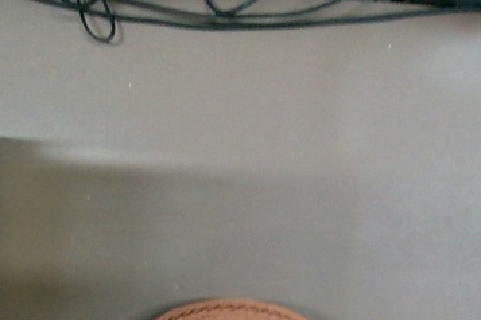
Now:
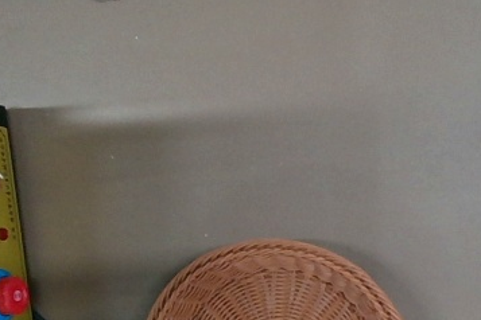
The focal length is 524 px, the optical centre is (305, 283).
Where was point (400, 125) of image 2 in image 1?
[378, 203]
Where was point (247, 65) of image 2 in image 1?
[237, 127]
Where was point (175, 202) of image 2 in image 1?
[149, 250]
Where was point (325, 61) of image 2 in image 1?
[313, 134]
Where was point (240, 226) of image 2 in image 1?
[213, 281]
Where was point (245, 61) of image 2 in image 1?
[237, 123]
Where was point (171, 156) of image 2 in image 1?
[151, 205]
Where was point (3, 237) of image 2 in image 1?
out of view
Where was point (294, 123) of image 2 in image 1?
[277, 188]
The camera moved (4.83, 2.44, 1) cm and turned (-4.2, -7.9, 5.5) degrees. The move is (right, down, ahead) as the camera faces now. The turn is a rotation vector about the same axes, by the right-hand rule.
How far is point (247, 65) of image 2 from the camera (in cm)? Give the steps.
Same point in image 1: (237, 127)
Lens distortion: small
Corrected for the turn = (237, 127) rotated by (4.2, 7.9, -5.5) degrees = (292, 90)
Parallax in x = 292 - 247 = 45 px
Pixels from centre = 292 - 305 = -13 px
Depth = (focal length × move right - pixels from centre × move ahead) / parallax = (524 × 4.83 - (-13) × 1) / 45 = (2530.92 - (-13)) / 45 = 2543.92 / 45 = 56.5 cm
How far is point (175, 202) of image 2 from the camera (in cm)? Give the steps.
Same point in image 1: (149, 250)
Lens distortion: small
Corrected for the turn = (149, 250) rotated by (4.2, 7.9, -5.5) degrees = (220, 224)
Parallax in x = 220 - 175 = 45 px
Pixels from centre = 220 - 305 = -85 px
Depth = (focal length × move right - pixels from centre × move ahead) / parallax = (524 × 4.83 - (-85) × 1) / 45 = (2530.92 - (-85)) / 45 = 2615.92 / 45 = 58.1 cm
